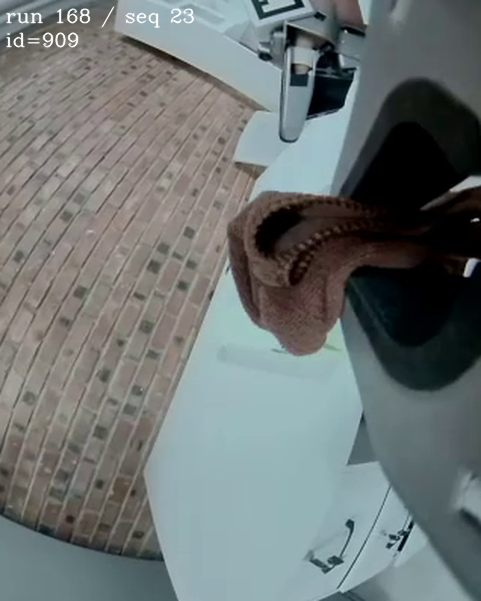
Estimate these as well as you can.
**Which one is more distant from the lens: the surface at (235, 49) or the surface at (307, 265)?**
The surface at (235, 49)

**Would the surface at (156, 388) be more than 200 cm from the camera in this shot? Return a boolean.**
False

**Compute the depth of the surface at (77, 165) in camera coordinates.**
62.5 cm

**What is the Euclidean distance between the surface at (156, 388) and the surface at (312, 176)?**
77.2 cm

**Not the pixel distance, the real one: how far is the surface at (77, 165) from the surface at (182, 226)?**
47.7 cm

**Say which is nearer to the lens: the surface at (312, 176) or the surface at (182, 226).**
The surface at (312, 176)

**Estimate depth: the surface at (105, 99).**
66.8 cm

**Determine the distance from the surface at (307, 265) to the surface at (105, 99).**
123.7 cm

